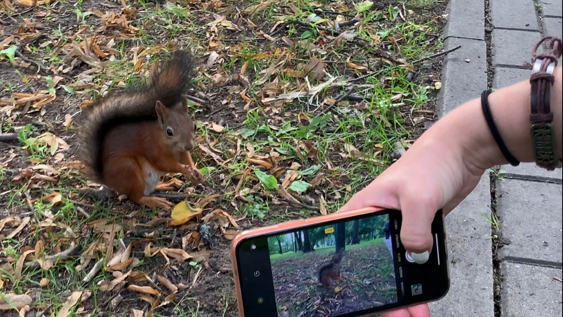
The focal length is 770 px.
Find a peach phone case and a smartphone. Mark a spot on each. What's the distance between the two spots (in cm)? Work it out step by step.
Peach phone case: pixel (296, 226), depth ≈ 55.8 cm
Smartphone: pixel (335, 267), depth ≈ 58.5 cm
Offset across the image ≈ 4.5 cm
Depth offset = 58.5 − 55.8 = 2.7 cm
Distance = √(offset across the image² + depth offset²) = √(4.5² + 2.7²) = 5.2 cm
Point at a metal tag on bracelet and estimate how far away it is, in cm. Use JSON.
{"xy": [543, 143], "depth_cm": 50.0}
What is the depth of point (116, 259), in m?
0.766
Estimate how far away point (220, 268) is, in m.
0.755
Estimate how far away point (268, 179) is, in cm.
85.8
